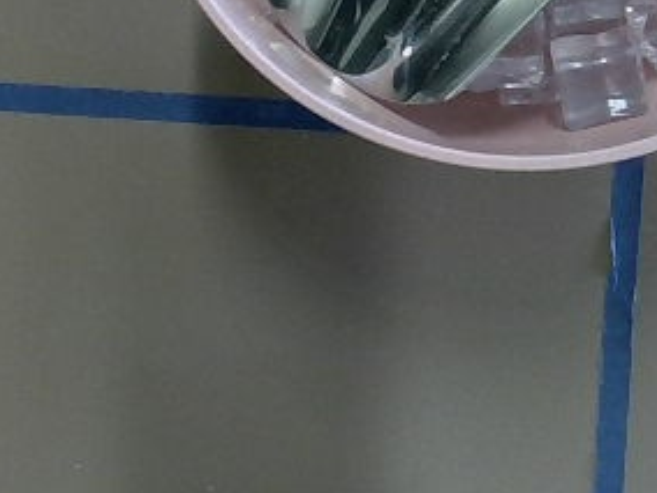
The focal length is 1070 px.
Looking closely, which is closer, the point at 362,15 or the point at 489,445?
the point at 362,15

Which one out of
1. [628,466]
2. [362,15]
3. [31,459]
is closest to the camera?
[362,15]

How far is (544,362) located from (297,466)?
0.091 metres

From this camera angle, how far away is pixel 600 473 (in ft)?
1.166

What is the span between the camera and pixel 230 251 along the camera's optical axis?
0.368 metres

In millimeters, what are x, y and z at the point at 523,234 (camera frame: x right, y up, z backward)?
(66, 4, -356)

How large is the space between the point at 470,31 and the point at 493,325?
0.362 ft

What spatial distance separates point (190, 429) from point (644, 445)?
0.153 metres

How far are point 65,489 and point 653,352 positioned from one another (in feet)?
0.672

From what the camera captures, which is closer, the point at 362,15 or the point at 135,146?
the point at 362,15

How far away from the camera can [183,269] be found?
37.0cm

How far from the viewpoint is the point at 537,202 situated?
35.6 centimetres

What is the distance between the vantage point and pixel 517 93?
12.19 inches

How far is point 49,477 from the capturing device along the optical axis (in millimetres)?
378

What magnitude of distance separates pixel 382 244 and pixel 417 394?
0.171 feet

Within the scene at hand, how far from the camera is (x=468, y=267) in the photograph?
0.359 metres

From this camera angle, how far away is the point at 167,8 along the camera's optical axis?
36.9cm

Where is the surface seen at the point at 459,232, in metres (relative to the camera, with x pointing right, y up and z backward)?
(0.044, 0.005, -0.359)

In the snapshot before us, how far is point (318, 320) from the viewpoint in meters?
0.365

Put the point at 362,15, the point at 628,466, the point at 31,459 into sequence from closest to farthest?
the point at 362,15
the point at 628,466
the point at 31,459

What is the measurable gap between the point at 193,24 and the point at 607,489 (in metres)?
0.210

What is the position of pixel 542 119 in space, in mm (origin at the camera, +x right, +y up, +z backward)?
(63, 37, -309)

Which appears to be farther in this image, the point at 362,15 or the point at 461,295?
the point at 461,295
